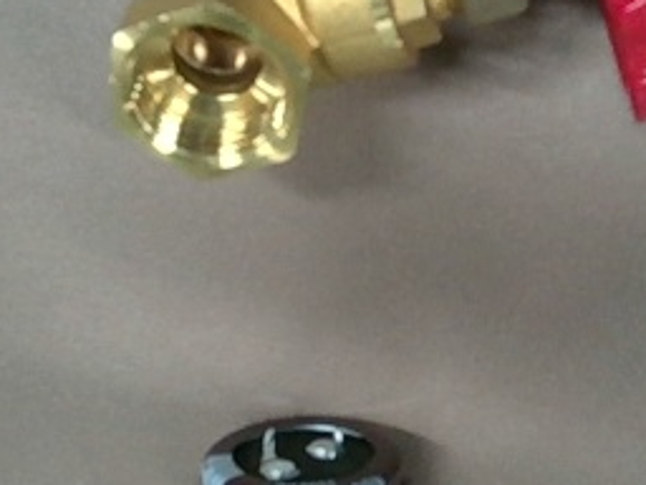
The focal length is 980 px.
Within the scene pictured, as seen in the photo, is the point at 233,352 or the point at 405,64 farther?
the point at 233,352

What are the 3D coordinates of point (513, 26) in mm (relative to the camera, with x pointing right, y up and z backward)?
(29, 33, -146)

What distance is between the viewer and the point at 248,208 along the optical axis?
0.517 feet

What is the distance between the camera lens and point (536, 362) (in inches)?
6.15

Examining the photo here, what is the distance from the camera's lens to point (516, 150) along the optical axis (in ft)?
0.491

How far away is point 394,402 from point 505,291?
0.086 ft

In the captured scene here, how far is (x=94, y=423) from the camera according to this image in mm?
169

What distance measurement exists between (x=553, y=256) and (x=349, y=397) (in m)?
0.041

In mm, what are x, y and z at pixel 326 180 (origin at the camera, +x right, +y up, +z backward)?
(1, 10, -155)

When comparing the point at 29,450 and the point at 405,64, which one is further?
the point at 29,450

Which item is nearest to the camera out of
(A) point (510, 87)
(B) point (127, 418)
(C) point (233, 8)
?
(C) point (233, 8)

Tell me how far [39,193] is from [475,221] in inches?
2.80

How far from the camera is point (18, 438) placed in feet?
0.564

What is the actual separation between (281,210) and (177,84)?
3.9 centimetres

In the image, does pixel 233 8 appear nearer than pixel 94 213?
Yes

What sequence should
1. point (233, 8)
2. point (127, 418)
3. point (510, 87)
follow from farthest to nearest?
1. point (127, 418)
2. point (510, 87)
3. point (233, 8)

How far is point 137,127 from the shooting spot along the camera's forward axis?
12.4 centimetres

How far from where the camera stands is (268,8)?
0.386 ft

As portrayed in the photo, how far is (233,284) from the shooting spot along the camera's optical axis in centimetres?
16.1

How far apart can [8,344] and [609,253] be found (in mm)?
101

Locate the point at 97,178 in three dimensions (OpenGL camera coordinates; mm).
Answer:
(-36, 10, -160)

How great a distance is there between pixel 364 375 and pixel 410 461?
17 millimetres

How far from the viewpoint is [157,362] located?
16.5 cm
